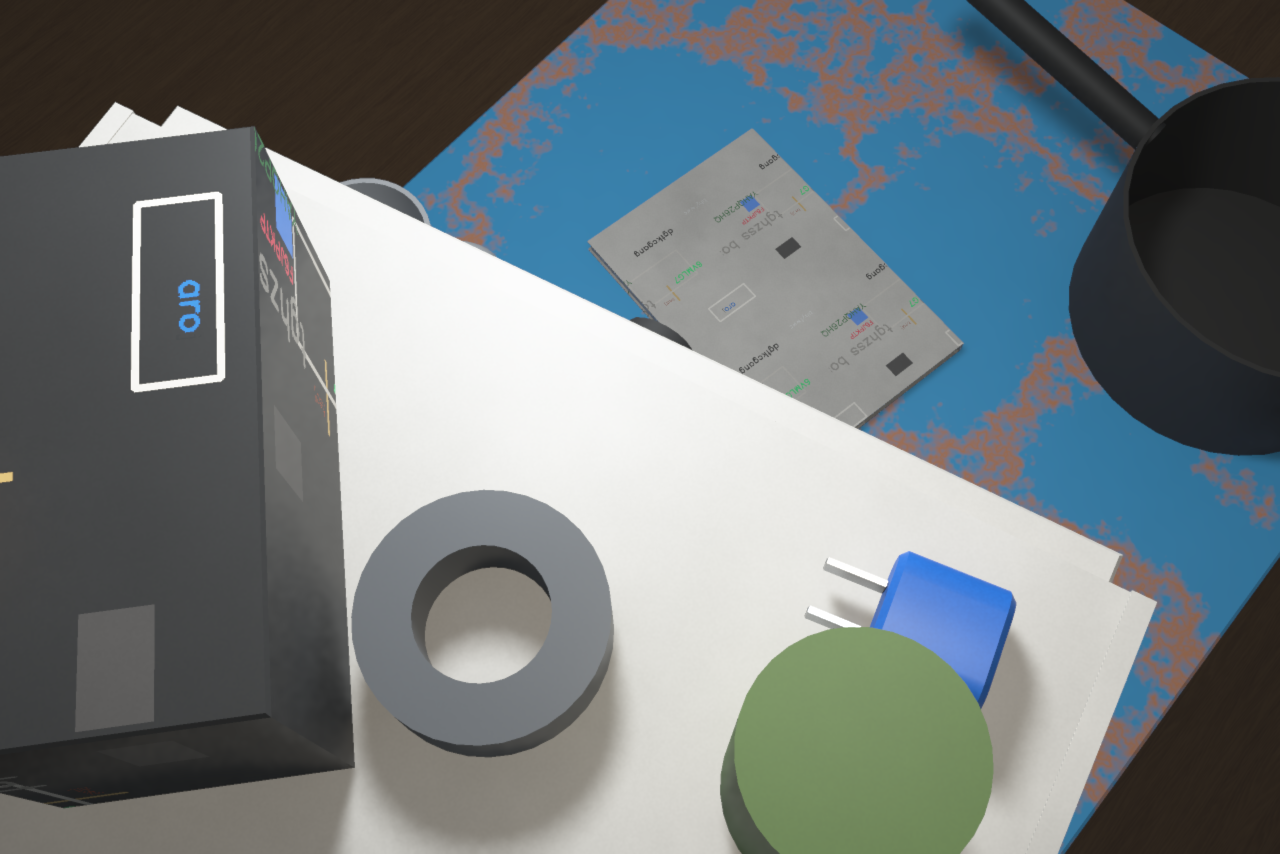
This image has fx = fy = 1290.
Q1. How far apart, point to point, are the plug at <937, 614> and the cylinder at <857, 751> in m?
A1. 0.059 metres.

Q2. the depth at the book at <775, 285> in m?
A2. 0.837 metres.

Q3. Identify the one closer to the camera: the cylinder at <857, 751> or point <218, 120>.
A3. The cylinder at <857, 751>.

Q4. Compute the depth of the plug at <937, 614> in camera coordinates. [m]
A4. 0.292 metres.

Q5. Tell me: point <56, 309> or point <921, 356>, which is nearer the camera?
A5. Point <56, 309>.

